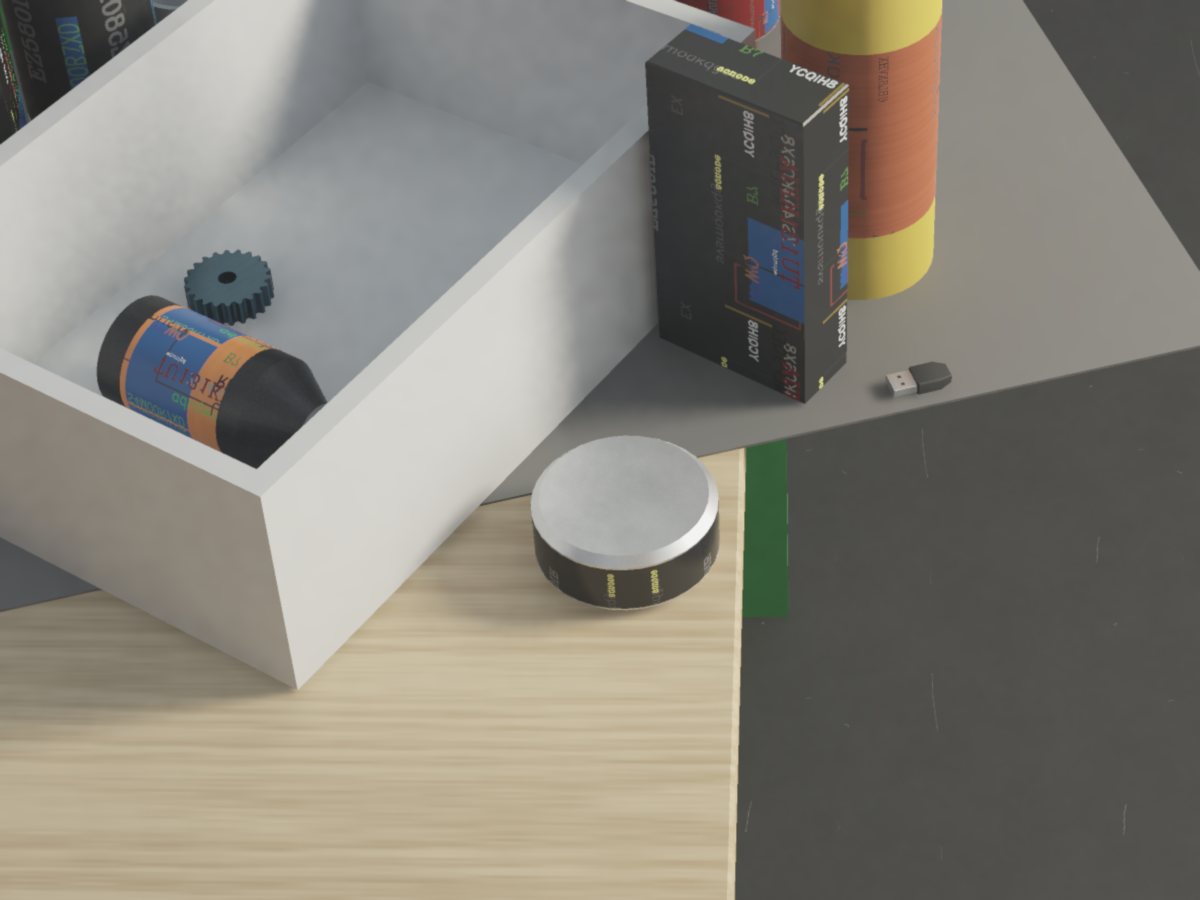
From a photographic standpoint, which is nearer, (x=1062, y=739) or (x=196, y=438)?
(x=196, y=438)

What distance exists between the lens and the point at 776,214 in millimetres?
1289

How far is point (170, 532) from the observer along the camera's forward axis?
1225mm

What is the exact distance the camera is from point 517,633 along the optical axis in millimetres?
1264

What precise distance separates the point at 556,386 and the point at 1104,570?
1148 millimetres

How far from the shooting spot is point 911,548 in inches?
95.35

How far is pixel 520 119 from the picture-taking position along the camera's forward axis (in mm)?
1506

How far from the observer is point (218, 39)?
1.437m

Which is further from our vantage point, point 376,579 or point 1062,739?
point 1062,739

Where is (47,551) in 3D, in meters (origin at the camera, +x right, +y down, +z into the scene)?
(-0.255, 0.047, 1.304)

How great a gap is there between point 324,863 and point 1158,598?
1.325 m

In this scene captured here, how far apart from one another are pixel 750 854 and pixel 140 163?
0.964 meters

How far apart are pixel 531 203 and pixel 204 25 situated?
192mm

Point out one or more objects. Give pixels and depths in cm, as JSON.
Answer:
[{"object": "box", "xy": [750, 210], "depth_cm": 129.9}, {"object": "plug", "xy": [919, 379], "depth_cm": 135.7}]

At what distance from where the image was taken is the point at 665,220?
4.402 ft

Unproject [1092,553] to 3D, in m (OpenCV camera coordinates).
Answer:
(0.420, 0.088, 2.406)

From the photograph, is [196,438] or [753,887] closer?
[196,438]

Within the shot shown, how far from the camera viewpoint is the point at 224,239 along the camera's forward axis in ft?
4.822
